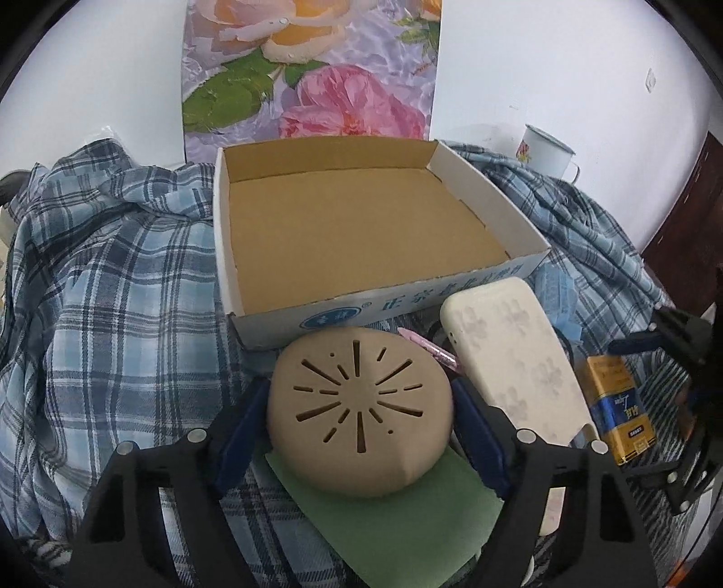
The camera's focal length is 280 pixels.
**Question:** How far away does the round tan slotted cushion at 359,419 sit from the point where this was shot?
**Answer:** 97 mm.

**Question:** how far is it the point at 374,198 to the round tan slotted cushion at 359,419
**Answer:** 200 mm.

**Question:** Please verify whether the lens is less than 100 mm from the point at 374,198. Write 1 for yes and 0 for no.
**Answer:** 0

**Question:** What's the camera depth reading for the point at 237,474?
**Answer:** 66 mm.

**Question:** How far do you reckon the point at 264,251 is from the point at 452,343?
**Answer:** 133 mm.

